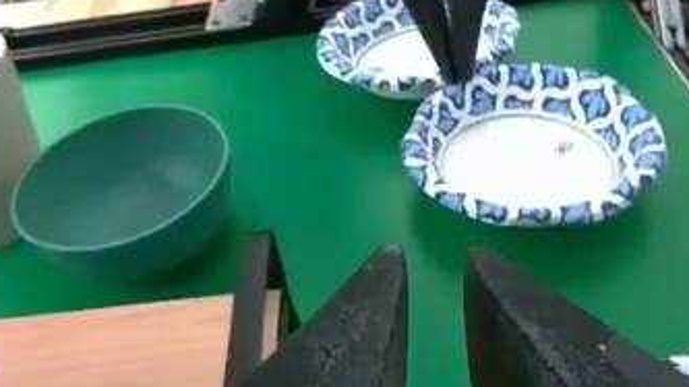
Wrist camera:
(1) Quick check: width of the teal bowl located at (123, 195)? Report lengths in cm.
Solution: 15.1
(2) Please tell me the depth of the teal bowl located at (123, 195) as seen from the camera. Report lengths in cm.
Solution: 51.6
